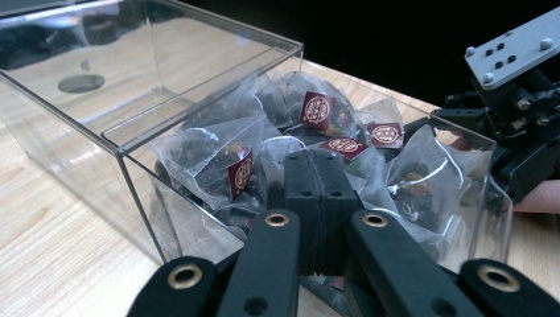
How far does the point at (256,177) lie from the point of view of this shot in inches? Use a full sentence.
The distance between the camera and the point at (256,177) comes out to 5.5 in.
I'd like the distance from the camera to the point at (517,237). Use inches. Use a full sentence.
The estimated depth of the point at (517,237) from the camera is 9.5 in.
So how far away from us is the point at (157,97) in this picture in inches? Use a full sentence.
The point at (157,97) appears at a camera distance of 13.3 in.
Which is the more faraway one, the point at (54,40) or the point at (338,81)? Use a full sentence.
Depth comparison of the point at (54,40) and the point at (338,81): the farther is the point at (338,81).
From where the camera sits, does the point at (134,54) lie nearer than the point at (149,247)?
no
